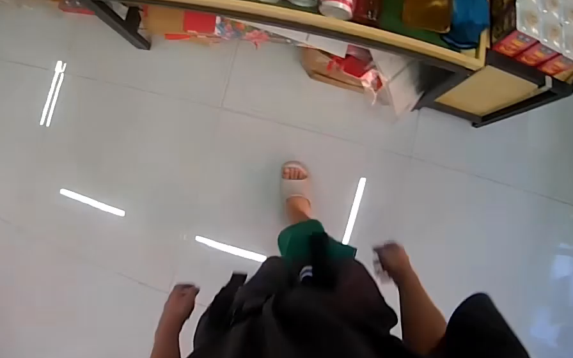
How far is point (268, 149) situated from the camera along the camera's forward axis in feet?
5.93

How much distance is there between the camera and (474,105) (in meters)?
1.40

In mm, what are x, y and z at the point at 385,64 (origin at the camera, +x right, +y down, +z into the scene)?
(332, -351, 1210)

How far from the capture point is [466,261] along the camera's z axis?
1.67 metres

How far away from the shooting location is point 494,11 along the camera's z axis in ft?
2.87

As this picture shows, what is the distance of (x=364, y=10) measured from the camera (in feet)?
2.88

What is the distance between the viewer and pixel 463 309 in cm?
41.4

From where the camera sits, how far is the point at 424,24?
87.3 centimetres

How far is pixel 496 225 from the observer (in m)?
1.56

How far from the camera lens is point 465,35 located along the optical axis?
0.87 meters
